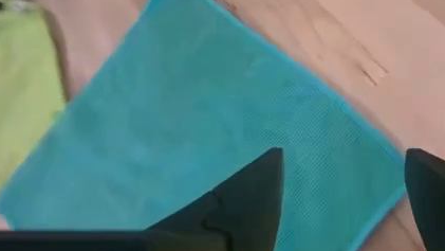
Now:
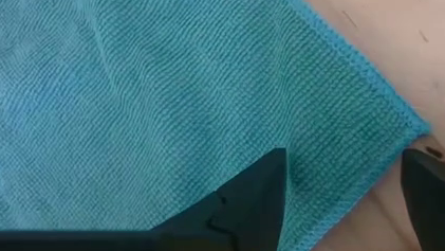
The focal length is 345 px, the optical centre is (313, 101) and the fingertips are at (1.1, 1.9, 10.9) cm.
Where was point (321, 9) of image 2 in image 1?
[360, 110]
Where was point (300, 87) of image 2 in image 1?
[350, 154]
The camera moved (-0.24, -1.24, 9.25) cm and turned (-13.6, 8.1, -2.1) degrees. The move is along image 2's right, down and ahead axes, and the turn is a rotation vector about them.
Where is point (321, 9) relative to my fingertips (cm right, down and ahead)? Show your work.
In image 1: (360, 110)
Lens distortion: small, but there's too little parallax to triangulate reliably
Depth ≈ 11.9 cm
Right of the camera = (x - centre x) × depth / focal length = (321 - 313) × 11.9 / 345 = 0.3 cm
Down from the camera = (y - centre y) × depth / focal length = (9 - 101) × 11.9 / 345 = -3.2 cm
From the fingertips = (right, down, depth) - fingertips = (0.3, -3.2, 11.9) - (1.1, 1.9, 10.9) = (-0.8, -5.1, 1.0) cm
Between the fingers? no
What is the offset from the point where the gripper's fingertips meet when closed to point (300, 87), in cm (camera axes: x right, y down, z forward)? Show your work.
In image 1: (350, 154)
Lens distortion: small
Without the rotation = (350, 154) rotated by (13.6, -8.1, 2.1) degrees = (300, 72)
Parallax in y = 72 - 87 = -15 px
Pixels from centre = 72 - 101 = -29 px
Depth = (focal length × move down - pixels from centre × move ahead) / parallax = (345 × (-1.24) - (-29) × 9.25) / (-15) = (-427.8 - (-268.25)) / (-15) = -159.55 / (-15) = 10.6 cm
Right of the camera = (x - centre x) × depth / focal length = (300 - 313) × 10.6 / 345 = -0.4 cm
Down from the camera = (y - centre y) × depth / focal length = (87 - 101) × 10.6 / 345 = -0.4 cm
From the fingertips = (right, down, depth) - fingertips = (-0.4, -0.4, 10.6) - (1.1, 1.9, 10.9) = (-1.5, -2.3, -0.3) cm
Between the fingers? no
